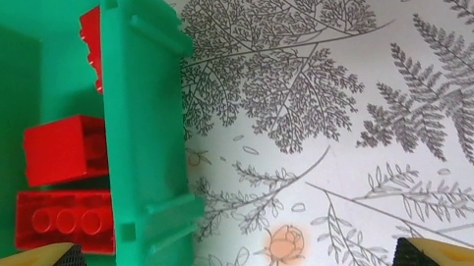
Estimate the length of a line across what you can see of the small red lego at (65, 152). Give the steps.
Actual size ≈ 3.3 cm
Edge pixels: (62, 118), (69, 181)
Size in the image = √((69 - 62)² + (181 - 118)²) = 63 px
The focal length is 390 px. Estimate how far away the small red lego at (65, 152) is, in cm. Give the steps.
Distance from the camera = focal length × actual size / size in the image = 390 × 3.3 / 63 = 20.4 cm
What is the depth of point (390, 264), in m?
0.183
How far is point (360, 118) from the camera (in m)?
0.194
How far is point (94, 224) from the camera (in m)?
0.204
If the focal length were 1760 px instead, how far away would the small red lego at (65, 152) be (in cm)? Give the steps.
Distance from the camera = focal length × actual size / size in the image = 1760 × 3.3 / 63 = 92.2 cm
